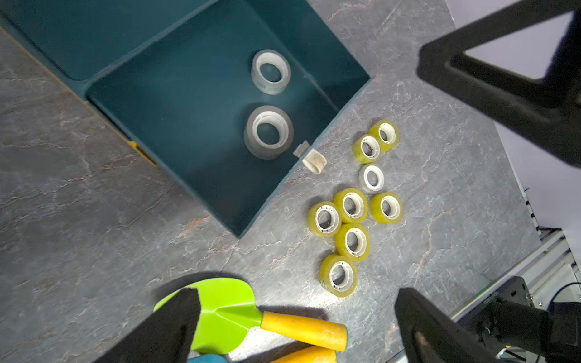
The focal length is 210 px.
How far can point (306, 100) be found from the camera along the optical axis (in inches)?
9.58

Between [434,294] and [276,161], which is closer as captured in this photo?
[276,161]

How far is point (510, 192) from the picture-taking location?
44.9 centimetres

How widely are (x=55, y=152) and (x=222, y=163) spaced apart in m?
0.18

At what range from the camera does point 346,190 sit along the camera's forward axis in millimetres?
306

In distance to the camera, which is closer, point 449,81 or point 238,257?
point 449,81

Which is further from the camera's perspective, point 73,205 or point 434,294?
point 434,294

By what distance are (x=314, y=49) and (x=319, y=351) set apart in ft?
1.04

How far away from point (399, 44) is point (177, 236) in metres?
0.52

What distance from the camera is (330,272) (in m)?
0.27

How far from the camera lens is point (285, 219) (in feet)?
0.94

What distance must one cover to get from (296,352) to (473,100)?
0.930 ft

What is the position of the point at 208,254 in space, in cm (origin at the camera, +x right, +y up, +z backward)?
(-9.6, -8.0, -25.0)

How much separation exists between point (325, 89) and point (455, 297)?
0.38 m

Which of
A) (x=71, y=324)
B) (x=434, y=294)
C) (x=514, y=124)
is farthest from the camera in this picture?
(x=434, y=294)

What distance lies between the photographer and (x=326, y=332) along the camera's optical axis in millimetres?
240

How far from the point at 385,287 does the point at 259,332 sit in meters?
0.19

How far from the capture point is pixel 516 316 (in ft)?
1.07

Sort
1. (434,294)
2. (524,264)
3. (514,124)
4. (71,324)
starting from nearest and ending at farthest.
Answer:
(514,124), (71,324), (434,294), (524,264)

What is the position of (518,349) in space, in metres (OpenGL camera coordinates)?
(0.398, -0.275, -0.361)

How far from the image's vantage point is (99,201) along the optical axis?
0.23 metres

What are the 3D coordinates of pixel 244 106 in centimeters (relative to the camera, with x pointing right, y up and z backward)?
(-4.8, 7.3, -21.9)

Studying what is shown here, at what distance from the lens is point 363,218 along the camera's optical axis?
0.995ft
